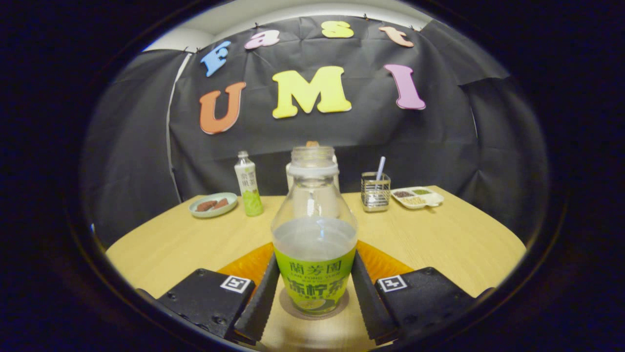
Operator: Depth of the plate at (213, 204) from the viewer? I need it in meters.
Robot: 0.482 m
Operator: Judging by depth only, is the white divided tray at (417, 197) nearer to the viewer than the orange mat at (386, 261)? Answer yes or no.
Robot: No
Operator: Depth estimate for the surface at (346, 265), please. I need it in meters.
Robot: 0.095 m
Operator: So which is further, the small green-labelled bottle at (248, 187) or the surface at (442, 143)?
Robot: The surface at (442, 143)
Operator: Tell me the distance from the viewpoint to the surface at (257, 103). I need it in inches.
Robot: 23.5 in
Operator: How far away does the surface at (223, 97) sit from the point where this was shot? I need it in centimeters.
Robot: 59.6 cm
